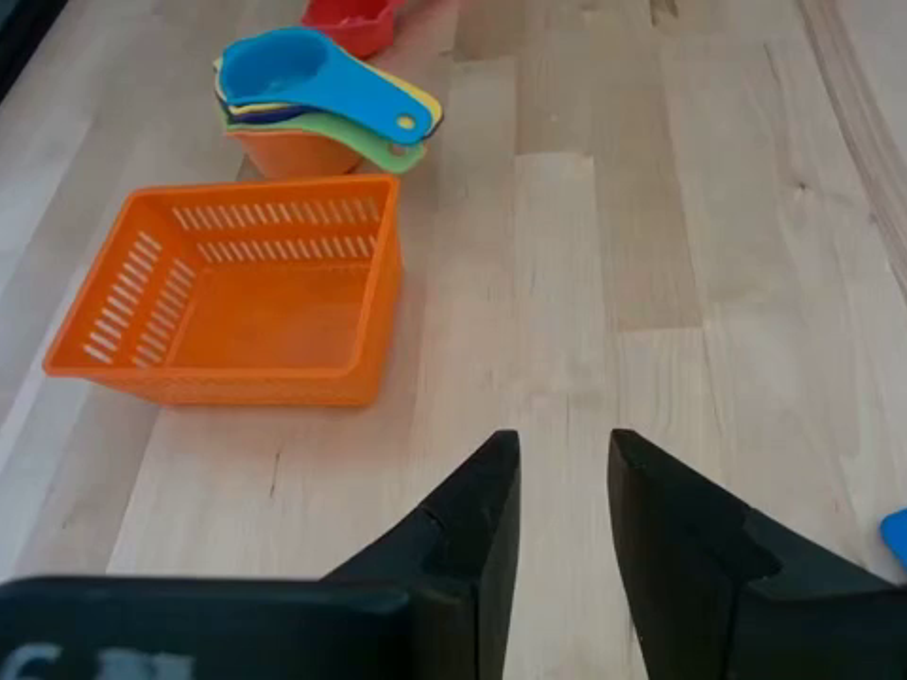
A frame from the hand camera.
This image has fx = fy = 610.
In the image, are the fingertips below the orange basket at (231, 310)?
Yes.

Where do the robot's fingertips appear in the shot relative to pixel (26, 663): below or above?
The robot's fingertips appear above pixel (26, 663) in the shot.

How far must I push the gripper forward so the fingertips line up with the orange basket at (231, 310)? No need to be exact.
About 9in, forward only.

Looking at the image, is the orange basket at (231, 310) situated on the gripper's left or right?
Left for the orange basket at (231, 310).

